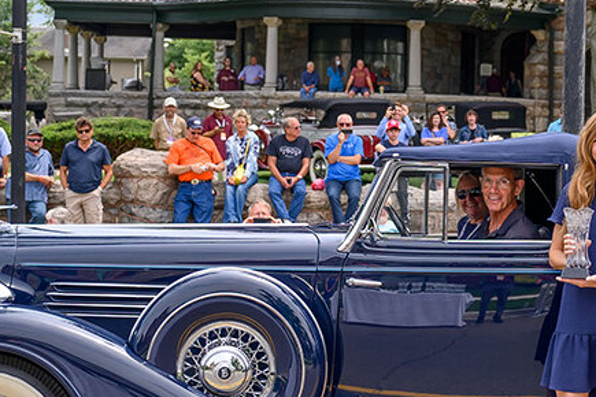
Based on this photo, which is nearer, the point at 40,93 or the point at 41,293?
the point at 41,293

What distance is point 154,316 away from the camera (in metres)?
5.86

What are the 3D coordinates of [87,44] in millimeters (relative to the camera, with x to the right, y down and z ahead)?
(-6897, -5099, 40242)

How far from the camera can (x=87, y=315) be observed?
242 inches

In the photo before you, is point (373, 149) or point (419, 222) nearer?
point (419, 222)

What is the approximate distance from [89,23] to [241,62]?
5.24 metres

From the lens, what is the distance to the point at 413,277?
5.73 m

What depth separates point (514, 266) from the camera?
18.6 feet

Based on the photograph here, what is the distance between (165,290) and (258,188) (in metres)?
9.62

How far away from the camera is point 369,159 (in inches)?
903

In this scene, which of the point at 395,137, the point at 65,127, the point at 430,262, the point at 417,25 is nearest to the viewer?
the point at 430,262

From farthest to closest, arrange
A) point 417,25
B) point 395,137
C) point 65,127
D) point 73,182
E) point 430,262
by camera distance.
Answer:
point 417,25 → point 65,127 → point 395,137 → point 73,182 → point 430,262

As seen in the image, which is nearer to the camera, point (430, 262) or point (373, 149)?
point (430, 262)

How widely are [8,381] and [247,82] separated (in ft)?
90.9

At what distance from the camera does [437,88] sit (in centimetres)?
3495

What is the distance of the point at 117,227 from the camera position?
6.51 meters

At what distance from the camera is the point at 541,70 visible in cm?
3350

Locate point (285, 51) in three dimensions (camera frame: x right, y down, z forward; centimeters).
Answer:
(-35, -433, 3505)

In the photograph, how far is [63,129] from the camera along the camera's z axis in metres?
23.3

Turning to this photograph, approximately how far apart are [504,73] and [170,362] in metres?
32.3

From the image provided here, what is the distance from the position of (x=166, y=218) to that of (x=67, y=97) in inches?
748

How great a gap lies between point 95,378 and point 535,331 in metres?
2.05

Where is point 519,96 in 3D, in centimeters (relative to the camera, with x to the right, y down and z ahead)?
(656, -304, 3460)
